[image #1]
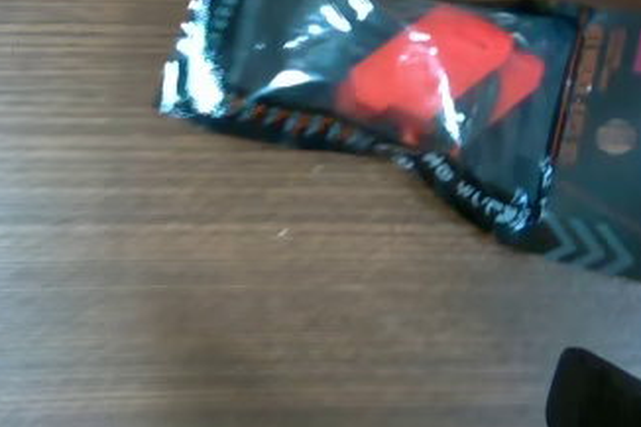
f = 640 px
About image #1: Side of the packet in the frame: right.
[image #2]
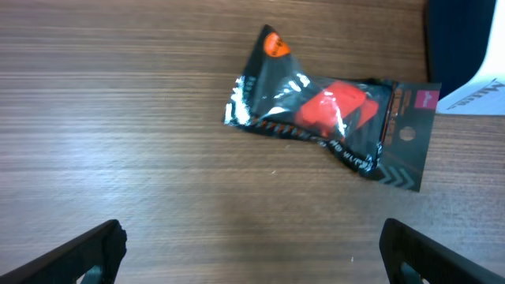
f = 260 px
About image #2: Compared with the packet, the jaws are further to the left in the image.
